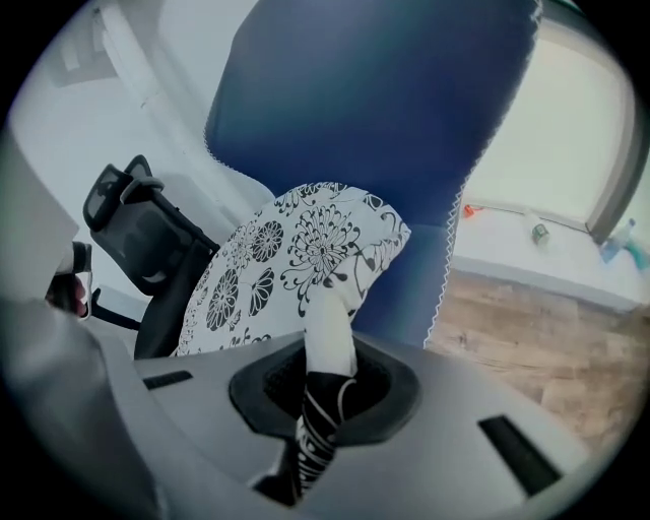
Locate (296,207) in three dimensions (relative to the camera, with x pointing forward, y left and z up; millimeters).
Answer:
(238, 52, 79)

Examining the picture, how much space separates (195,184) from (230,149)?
51.2 cm

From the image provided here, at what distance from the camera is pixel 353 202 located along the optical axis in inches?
6.95

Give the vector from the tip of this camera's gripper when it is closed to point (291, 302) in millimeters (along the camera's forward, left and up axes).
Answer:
(65, 35, 0)

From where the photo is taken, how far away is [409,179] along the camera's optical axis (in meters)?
0.135

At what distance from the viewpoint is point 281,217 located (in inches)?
9.95

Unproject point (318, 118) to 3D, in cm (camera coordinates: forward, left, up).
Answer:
(13.5, 1.1, 15.3)

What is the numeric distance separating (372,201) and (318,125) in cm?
10.8

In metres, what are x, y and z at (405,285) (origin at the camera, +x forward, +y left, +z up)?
(0.138, -0.075, -0.029)

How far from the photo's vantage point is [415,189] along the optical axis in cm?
14.0

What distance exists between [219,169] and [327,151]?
0.567 metres

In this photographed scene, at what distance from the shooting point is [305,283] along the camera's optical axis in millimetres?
176

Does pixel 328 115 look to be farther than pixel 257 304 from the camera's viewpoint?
No

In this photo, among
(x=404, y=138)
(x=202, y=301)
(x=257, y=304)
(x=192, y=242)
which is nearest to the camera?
(x=404, y=138)

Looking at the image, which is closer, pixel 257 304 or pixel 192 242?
pixel 257 304

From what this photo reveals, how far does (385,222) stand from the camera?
0.489ft

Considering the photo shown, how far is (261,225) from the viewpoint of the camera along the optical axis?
27.6 centimetres

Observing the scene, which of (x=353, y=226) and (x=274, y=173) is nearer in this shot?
(x=353, y=226)

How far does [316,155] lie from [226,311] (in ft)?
0.859

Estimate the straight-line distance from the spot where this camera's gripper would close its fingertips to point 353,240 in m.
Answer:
0.095

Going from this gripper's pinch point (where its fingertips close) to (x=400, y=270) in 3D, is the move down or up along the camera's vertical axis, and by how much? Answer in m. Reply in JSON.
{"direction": "up", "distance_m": 0.039}

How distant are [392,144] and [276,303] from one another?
211 mm

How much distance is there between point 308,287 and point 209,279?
24.2 cm

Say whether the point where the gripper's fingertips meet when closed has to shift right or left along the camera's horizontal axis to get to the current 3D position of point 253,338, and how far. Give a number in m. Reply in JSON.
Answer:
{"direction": "left", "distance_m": 0.086}

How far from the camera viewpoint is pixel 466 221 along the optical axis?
20.07 inches

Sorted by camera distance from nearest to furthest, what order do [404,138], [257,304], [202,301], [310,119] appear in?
[404,138], [310,119], [257,304], [202,301]

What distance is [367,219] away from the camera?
6.28 inches
